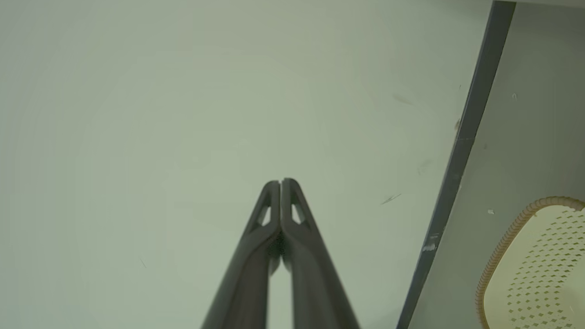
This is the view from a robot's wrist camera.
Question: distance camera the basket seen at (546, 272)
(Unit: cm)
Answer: I'd say 44.6 cm.

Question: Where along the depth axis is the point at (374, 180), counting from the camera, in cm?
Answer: The camera is 67.5 cm from the point at (374, 180).

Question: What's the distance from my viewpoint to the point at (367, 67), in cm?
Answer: Maybe 52.9 cm.

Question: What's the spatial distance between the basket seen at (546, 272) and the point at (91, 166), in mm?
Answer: Estimated: 807 mm.

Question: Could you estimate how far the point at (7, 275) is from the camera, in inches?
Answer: Estimated at 23.7 in.

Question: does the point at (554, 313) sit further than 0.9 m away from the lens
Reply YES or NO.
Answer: NO

